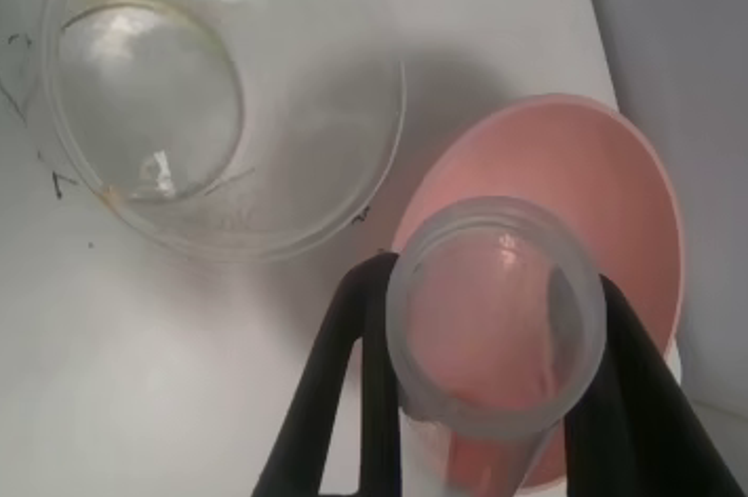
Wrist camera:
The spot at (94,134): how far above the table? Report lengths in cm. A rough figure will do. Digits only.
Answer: 0
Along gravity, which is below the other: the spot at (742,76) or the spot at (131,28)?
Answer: spot at (131,28)
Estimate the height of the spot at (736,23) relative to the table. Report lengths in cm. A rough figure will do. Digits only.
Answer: 7
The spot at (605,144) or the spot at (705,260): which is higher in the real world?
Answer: spot at (605,144)
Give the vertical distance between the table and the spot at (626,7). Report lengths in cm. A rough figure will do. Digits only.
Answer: 2
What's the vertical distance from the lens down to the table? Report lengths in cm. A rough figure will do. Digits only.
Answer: 25
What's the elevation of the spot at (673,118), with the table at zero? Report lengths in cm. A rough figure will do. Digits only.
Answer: 3
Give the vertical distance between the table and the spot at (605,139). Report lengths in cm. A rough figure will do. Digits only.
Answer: 6
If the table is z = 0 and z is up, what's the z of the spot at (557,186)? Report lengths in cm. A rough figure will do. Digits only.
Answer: 3
